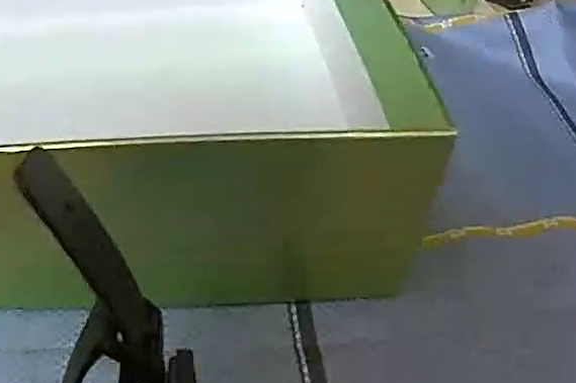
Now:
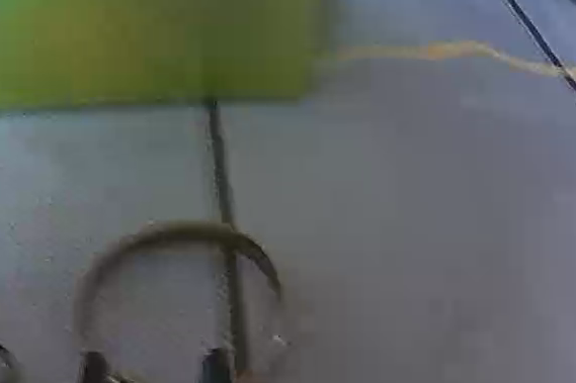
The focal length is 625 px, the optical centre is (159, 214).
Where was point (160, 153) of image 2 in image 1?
[252, 370]
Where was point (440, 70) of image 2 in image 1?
[531, 247]
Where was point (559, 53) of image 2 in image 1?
out of view
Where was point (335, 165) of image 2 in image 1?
[439, 380]
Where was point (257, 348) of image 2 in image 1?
out of view
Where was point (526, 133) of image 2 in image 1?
out of view
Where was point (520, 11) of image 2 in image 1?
out of view
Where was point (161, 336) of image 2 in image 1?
out of view
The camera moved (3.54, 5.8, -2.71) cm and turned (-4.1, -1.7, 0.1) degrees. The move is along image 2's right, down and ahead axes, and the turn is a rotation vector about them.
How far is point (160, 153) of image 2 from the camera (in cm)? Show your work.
Match in image 1: (252, 370)
Lens distortion: small
Corrected for the turn = (252, 370) rotated by (4.1, 1.7, -0.1) degrees = (270, 324)
Shift in y = 324 - 153 = 171 px
Pixels from centre = 324 - 214 = 110 px
Depth = (focal length × move down - pixels from centre × move ahead) / shift = (625 × 5.8 - 110 × (-2.71)) / 171 = (3625 - (-298.1)) / 171 = 3923.1 / 171 = 22.9 cm
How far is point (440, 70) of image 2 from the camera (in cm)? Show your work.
Match in image 1: (531, 247)
Lens distortion: too large to triangulate
Depth ≈ 23.7 cm
